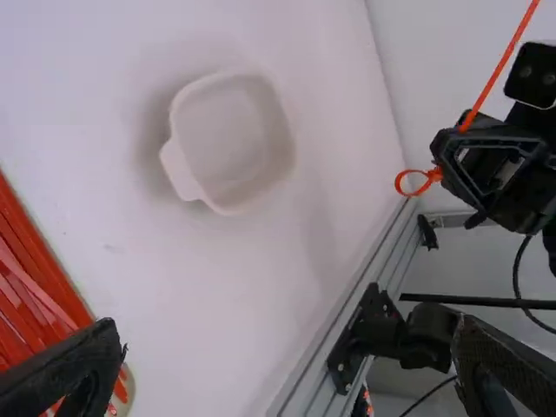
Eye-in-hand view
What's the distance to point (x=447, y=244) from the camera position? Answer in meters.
About 0.960 meters from the camera.

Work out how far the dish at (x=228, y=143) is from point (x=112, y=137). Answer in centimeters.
About 14.2 centimeters apart.

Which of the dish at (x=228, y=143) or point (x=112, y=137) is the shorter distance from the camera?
Point (x=112, y=137), I think.

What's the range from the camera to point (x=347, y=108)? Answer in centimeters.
Estimated at 69.2 centimeters.

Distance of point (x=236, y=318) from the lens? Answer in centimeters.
Roughly 40.8 centimeters.

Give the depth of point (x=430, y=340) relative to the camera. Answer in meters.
0.452 meters or so.

